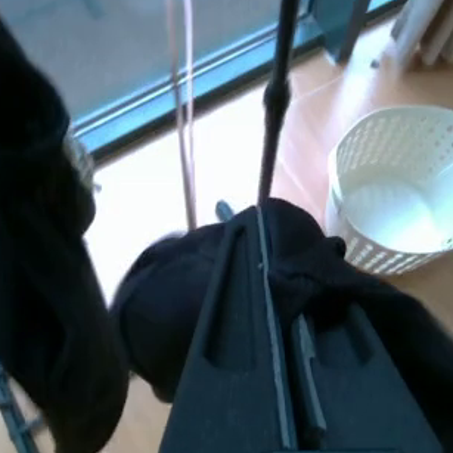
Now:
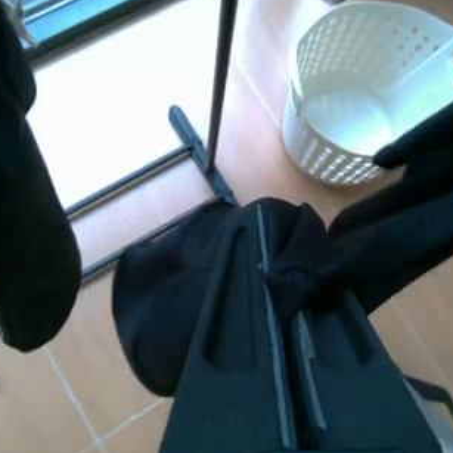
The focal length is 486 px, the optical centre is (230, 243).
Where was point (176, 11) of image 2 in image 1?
[222, 114]
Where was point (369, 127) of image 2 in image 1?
[410, 216]
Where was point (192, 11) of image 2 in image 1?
[237, 113]
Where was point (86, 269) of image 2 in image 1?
hidden
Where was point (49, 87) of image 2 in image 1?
[107, 187]
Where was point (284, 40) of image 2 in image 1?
[324, 137]
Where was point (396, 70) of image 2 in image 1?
[434, 163]
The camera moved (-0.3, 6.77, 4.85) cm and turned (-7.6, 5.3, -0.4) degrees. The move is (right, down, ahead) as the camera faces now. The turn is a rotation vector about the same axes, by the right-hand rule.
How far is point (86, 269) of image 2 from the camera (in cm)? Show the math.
In image 1: hidden, so can't triangulate
Estimated depth ~ 122.8 cm
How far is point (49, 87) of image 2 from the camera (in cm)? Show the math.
In image 1: (107, 187)
Lens distortion: small
With the camera's turn undone = (107, 187) rotated by (7.6, -5.3, 0.4) degrees = (55, 117)
Disparity in y = 117 - 87 = 30 px
Pixels from centre = 117 - 243 = -126 px
Depth = (focal length * move down - pixels from centre * move ahead) / disparity = (486 * 6.77 - (-126) * 4.85) / 30 = (3290.22 - (-611.1)) / 30 = 3901.32 / 30 = 130.0 cm
